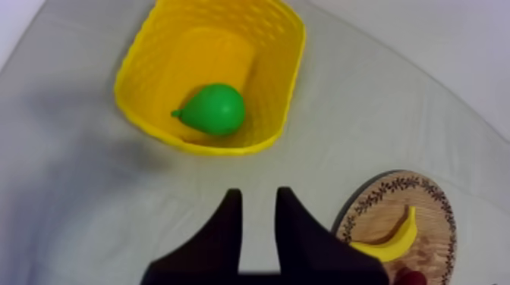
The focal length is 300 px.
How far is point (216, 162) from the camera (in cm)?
41.7
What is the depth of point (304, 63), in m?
0.478
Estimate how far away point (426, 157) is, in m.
0.503
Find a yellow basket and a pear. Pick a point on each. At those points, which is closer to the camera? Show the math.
Yellow basket: at (229, 42), depth ≈ 43.7 cm
Pear: at (213, 112), depth ≈ 35.7 cm
Depths: 35.7 < 43.7
Closer: pear
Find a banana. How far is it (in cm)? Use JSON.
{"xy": [388, 250], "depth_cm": 41.1}
